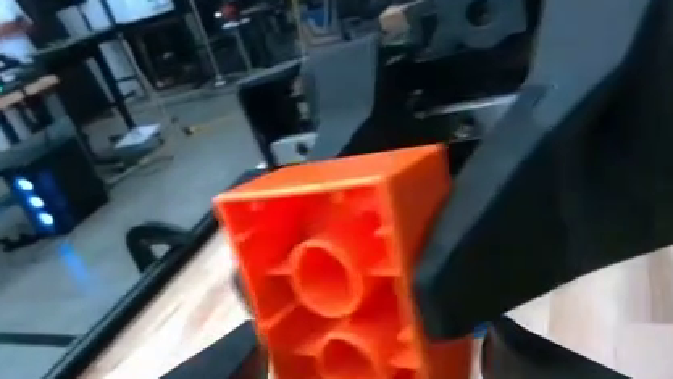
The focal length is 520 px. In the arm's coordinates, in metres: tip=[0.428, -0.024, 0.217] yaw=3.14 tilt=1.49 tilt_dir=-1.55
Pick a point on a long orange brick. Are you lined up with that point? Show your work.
Long orange brick: at (352, 308)
Where the gripper would land if it went straight down: (372, 345)
Error right in the picture ~ 0.000 m
Error up in the picture ~ -0.022 m (measured in the arm's xy plane; from this camera angle, the point appears above the landing spot)
Picture right, in the arm's axes = (cos(yaw), sin(yaw)) = (cos(3.14), sin(3.14)) = (-1.000, 0.002)
Picture up, in the arm's axes = (-sin(yaw), cos(yaw)) = (-0.002, -1.000)
Move = error right * picture right + error up * picture up = 0.000 * (-1.000, 0.002) + (-0.022) * (-0.002, -1.000) = (0.000, 0.022) m
New position = tip + move = (0.428, -0.024) + (0.000, 0.022) = (0.428, -0.002) m
Length of the move = sqrt(0.000**2 + 0.022**2) = 0.022 m
Lined up (within 0.02 m)? 0.022 >= 0.02, so no
